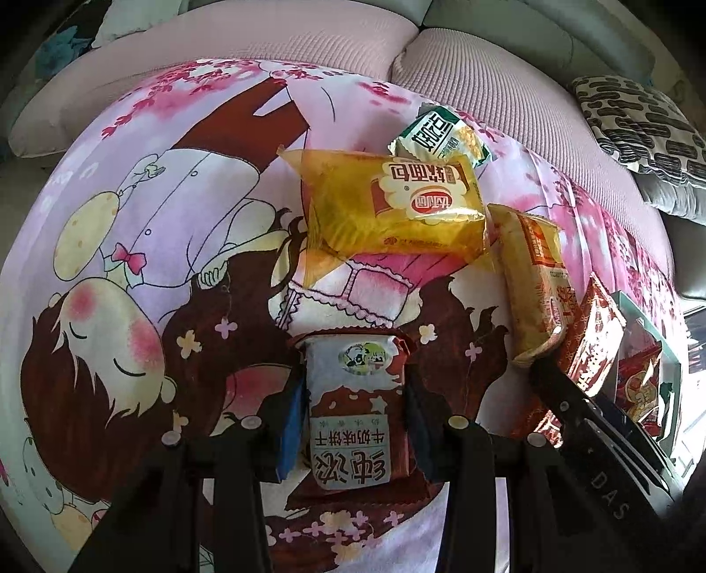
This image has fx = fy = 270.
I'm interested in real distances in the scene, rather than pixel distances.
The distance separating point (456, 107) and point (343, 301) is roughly twenty-eight centimetres.
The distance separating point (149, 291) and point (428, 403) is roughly fourteen centimetres.
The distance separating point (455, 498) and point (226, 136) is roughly twenty-one centimetres.
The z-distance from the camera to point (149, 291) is eleven centimetres.
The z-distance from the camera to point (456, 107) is twenty-three centimetres.
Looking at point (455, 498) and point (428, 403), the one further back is point (428, 403).
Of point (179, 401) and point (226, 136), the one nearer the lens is point (179, 401).
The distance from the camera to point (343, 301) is thirteen centimetres.
